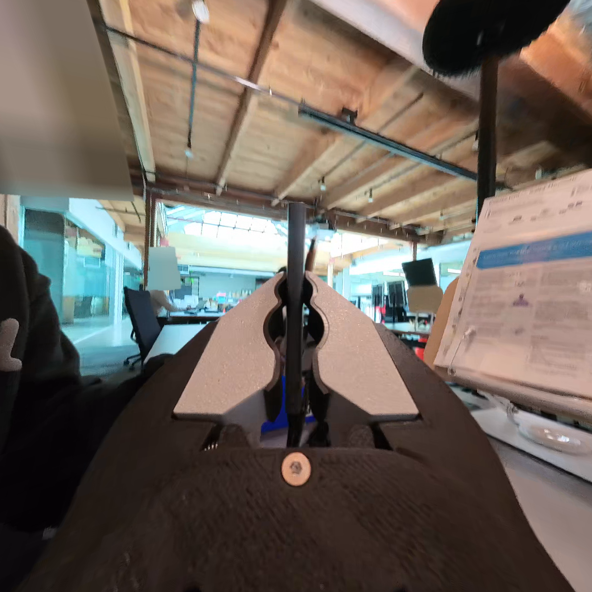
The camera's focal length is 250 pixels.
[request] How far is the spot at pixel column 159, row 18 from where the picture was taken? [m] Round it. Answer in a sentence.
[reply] In camera coordinates, the spot at pixel column 159, row 18 has a depth of 2.3 m.
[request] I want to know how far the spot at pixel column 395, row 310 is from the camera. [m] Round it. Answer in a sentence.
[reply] From the viewpoint of this photo, the spot at pixel column 395, row 310 is 3.1 m away.
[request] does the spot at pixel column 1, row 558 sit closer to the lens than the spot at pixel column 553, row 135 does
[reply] yes
